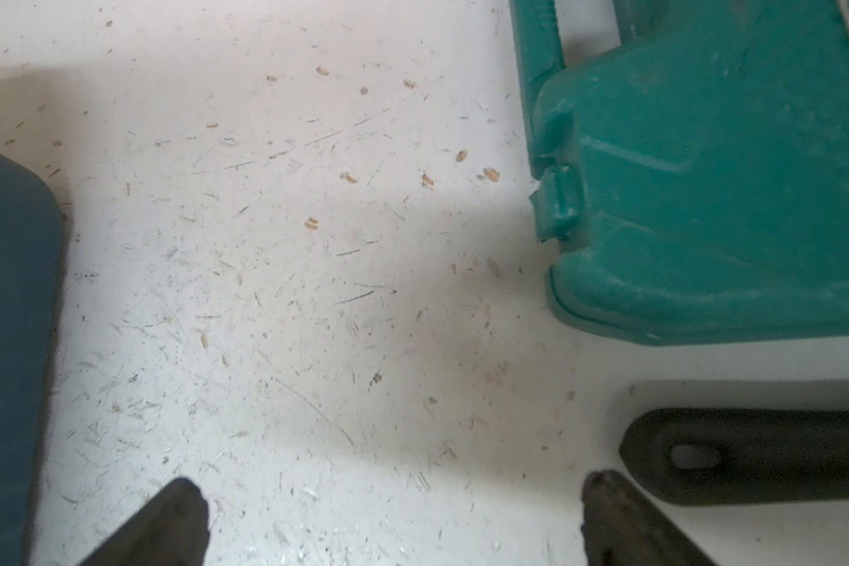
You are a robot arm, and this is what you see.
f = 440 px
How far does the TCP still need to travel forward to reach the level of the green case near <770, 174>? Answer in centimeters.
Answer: 4.7 cm
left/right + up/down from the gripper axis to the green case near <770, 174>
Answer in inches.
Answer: 3.6 in to the right / 2.2 in up
